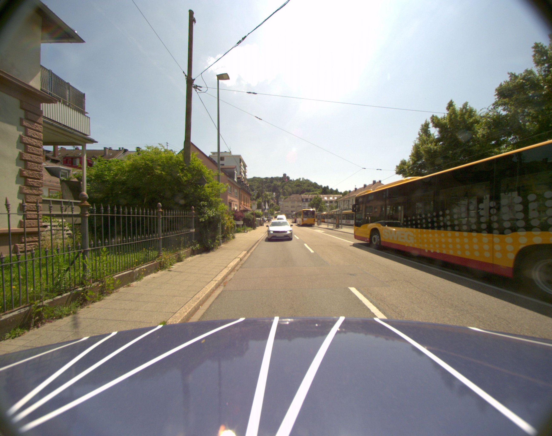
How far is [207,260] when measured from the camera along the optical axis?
281 inches

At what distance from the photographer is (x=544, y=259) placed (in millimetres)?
3695

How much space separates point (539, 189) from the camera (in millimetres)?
4952

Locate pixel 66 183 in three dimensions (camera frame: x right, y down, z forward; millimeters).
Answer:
(-8920, -1565, 8217)

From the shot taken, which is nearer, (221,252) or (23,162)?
(23,162)

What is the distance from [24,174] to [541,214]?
1230 cm

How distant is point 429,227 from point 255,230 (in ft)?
64.8

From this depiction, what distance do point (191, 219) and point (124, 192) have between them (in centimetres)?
374

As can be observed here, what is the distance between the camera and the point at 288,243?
1326cm

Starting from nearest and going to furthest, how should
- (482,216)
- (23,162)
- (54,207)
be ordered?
(482,216), (23,162), (54,207)

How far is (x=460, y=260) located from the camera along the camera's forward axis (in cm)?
477

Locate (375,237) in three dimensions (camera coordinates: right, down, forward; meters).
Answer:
(4.68, 0.80, 9.16)

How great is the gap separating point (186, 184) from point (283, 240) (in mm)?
8637

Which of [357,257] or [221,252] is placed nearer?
[357,257]

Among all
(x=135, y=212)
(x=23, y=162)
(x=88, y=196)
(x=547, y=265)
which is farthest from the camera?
(x=88, y=196)

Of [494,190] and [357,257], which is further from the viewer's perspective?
[357,257]

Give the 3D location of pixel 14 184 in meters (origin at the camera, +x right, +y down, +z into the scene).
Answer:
(-7.10, -0.98, 5.24)

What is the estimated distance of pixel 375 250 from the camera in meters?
9.14

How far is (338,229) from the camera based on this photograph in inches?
1049

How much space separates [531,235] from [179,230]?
992cm

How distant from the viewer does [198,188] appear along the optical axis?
26.4ft

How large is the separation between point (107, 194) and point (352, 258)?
10.8 metres

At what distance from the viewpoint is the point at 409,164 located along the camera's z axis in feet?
77.0
